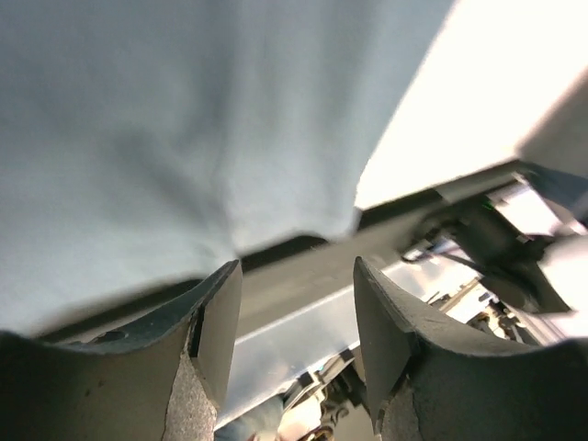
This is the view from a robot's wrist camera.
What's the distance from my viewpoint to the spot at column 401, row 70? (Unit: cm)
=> 18.7
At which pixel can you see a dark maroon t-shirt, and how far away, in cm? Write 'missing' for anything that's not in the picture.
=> missing
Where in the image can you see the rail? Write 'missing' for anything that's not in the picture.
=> column 294, row 312
